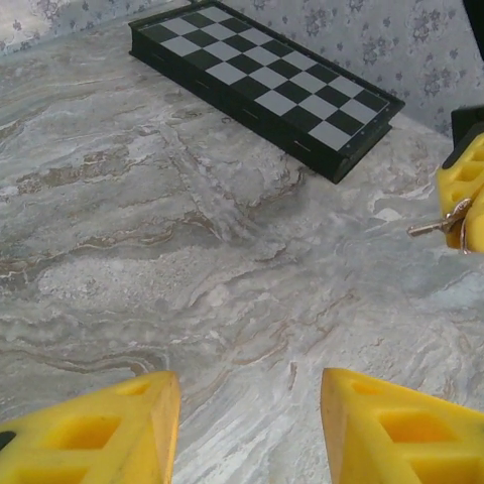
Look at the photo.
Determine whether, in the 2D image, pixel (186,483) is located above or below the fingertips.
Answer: below
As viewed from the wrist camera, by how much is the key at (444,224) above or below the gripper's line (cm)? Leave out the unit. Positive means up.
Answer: +1.1
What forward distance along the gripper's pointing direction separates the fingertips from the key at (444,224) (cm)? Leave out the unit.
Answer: 7.5
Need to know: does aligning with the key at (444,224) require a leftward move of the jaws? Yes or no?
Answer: no
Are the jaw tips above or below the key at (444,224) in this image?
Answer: below
